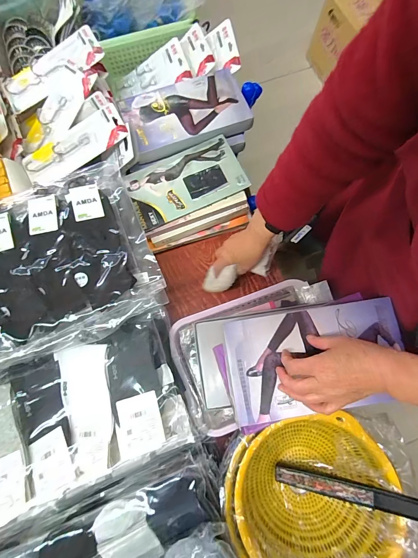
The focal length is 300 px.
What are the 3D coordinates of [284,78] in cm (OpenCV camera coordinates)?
(35.8, -95.3, 141.6)

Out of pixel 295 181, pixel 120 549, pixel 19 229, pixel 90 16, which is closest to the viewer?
pixel 295 181

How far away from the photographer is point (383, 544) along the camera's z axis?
0.447 metres

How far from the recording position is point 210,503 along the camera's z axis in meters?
0.459

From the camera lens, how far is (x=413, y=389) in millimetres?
339

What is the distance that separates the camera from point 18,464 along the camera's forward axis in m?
0.470

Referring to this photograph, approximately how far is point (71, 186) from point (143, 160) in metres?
0.158

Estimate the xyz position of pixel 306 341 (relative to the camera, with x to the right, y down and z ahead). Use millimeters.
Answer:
(150, 96, 458)

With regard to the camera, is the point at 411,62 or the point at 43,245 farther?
the point at 43,245

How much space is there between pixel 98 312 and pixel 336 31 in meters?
1.514

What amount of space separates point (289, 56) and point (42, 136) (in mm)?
1479

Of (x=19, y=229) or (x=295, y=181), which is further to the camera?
(x=19, y=229)

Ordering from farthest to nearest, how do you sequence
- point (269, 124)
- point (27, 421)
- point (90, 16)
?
point (269, 124), point (90, 16), point (27, 421)

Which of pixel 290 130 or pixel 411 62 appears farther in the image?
pixel 290 130

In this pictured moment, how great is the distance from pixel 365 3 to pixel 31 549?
187.1cm

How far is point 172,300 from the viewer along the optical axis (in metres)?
0.678

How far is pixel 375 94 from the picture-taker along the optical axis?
257mm

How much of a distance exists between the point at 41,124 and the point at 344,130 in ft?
2.086

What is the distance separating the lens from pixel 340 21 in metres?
1.227

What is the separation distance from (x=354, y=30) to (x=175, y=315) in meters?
1.421

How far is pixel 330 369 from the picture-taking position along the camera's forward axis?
0.387 m

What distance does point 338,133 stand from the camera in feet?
1.068

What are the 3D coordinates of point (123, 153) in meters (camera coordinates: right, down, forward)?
(-0.181, -0.264, 0.631)
